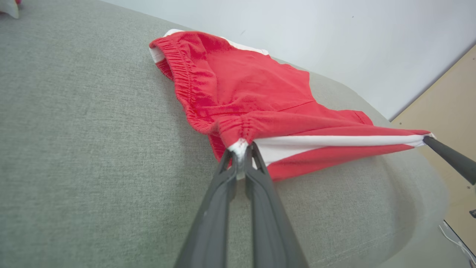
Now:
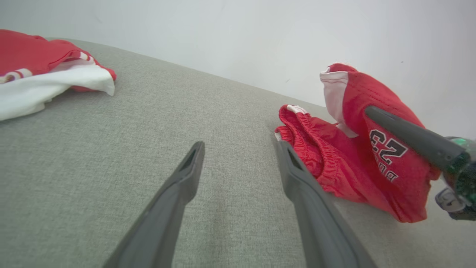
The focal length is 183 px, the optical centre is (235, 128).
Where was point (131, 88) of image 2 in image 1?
[43, 14]
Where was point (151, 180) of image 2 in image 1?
[62, 94]
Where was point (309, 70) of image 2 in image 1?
[261, 21]
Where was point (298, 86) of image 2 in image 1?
[251, 39]
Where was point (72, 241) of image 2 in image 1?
out of view
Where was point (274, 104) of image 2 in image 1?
hidden
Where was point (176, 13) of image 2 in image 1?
out of view
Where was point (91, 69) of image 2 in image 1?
out of view
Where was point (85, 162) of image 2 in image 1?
out of view
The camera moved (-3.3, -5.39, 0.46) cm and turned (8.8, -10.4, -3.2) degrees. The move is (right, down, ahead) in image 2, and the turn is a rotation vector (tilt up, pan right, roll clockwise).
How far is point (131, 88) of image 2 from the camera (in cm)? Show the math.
In image 1: (43, 14)
Lens distortion: too large to triangulate
Depth ~ 24.0 cm
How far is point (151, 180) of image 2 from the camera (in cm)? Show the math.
In image 1: (62, 94)
Lens distortion: too large to triangulate
Depth ~ 15.5 cm
